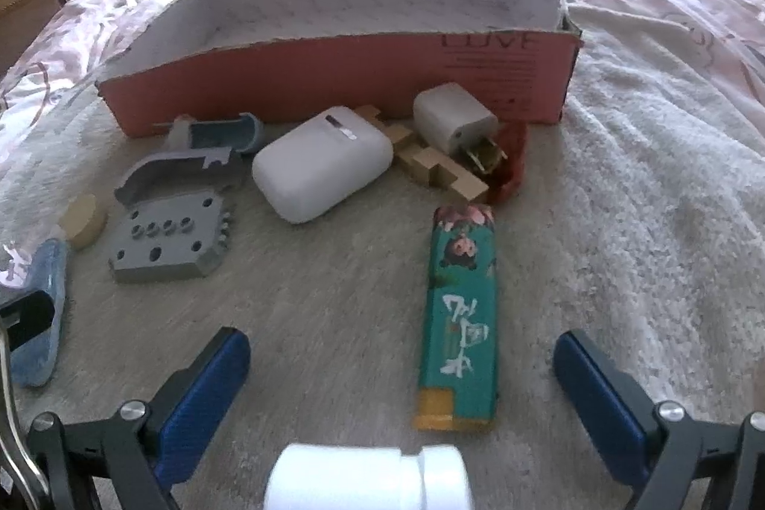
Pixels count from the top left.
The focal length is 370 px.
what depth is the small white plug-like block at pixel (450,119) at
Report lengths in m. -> I'd estimate 0.143m.
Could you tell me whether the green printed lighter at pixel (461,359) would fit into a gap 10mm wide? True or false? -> false
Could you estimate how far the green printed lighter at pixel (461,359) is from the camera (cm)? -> I'd say 10.1cm.
